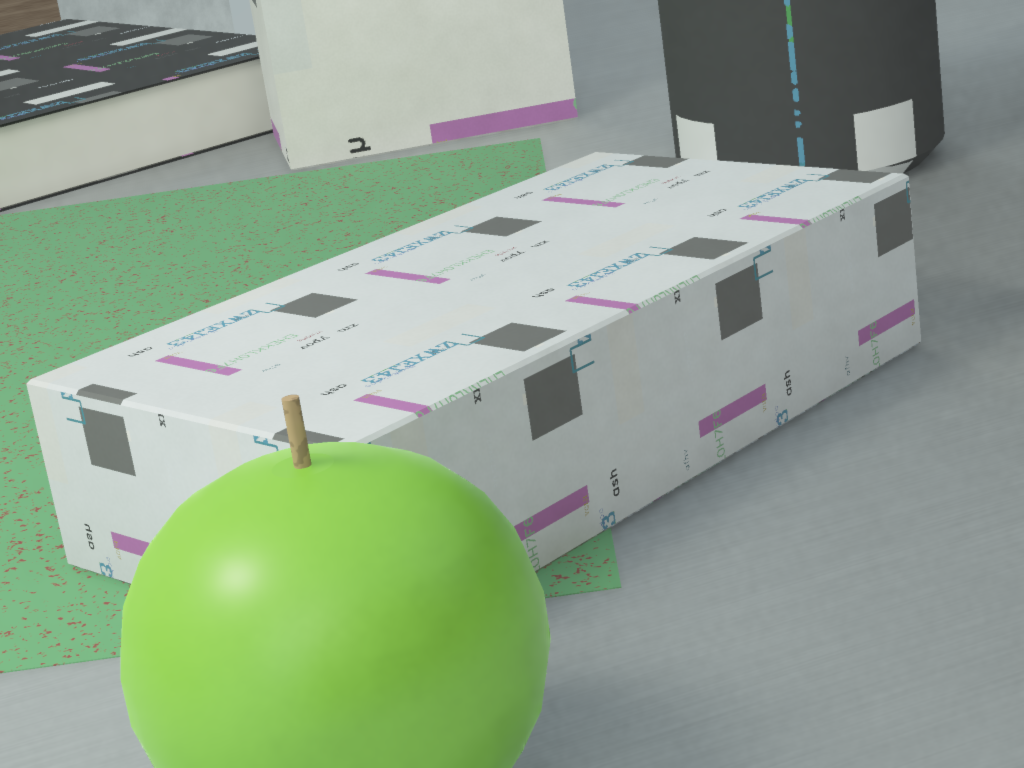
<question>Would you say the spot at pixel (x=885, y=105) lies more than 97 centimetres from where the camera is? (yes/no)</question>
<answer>no</answer>
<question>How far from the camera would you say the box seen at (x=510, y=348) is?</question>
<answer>approximately 37.3 centimetres</answer>
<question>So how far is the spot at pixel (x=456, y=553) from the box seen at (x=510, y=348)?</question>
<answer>approximately 10.3 centimetres</answer>
